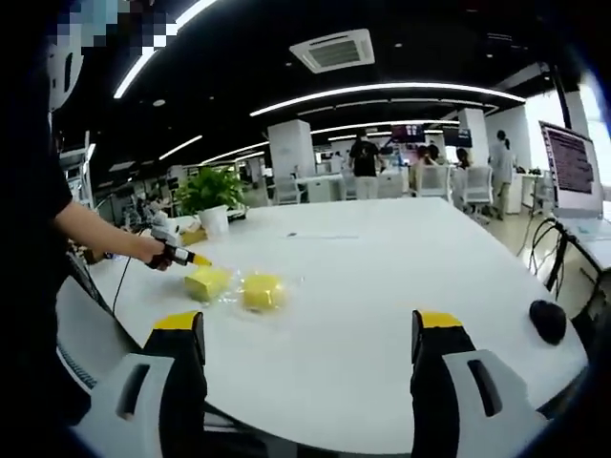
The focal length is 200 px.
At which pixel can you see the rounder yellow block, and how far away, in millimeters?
(261, 291), 336 millimeters

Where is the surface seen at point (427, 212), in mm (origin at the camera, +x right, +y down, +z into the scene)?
(511, -57, 750)

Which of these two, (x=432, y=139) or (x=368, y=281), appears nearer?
(x=368, y=281)

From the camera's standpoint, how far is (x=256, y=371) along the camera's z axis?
0.207 meters

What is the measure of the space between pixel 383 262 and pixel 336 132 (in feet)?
20.241

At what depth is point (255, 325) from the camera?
299mm

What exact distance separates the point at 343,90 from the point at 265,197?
11.265ft

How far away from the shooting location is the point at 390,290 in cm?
33.6

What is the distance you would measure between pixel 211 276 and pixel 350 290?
11.93 inches

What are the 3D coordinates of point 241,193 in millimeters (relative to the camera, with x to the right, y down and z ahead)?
(-334, -165, 977)

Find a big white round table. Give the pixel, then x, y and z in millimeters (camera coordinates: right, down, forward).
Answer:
(382,286), at (143, 116, 353)

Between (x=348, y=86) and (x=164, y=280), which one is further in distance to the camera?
(x=348, y=86)

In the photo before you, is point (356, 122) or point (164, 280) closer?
point (164, 280)

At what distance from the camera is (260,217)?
3.738 feet

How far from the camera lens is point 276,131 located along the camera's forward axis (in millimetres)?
5497

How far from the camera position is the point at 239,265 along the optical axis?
0.539 meters

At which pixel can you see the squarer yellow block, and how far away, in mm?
[207, 281], 387 mm

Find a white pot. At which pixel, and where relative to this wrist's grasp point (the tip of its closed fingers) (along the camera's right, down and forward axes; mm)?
(216,223), offset (-446, -65, 773)

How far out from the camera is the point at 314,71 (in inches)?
91.10

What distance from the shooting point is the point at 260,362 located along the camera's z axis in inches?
8.84

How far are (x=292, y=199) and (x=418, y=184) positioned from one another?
2215mm

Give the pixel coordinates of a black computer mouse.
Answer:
[547,321]
